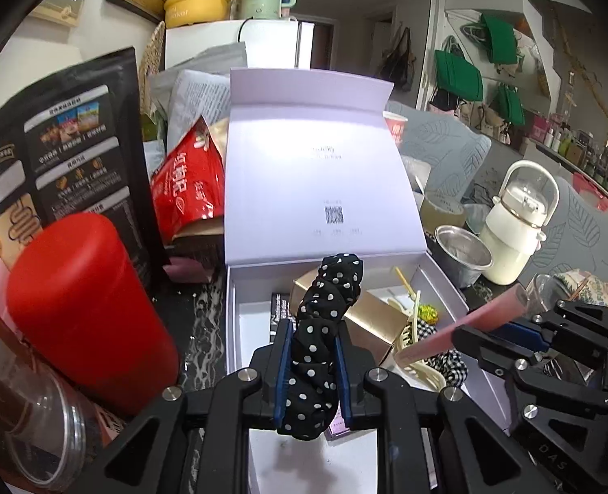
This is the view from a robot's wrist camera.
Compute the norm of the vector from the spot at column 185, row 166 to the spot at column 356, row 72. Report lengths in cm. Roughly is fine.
approximately 306cm
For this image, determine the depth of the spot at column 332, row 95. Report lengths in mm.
approximately 296mm
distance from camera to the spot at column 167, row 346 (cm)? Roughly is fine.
approximately 17cm
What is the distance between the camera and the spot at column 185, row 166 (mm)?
approximately 256mm
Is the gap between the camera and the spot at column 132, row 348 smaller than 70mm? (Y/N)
N
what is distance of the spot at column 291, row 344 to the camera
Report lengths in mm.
approximately 100mm
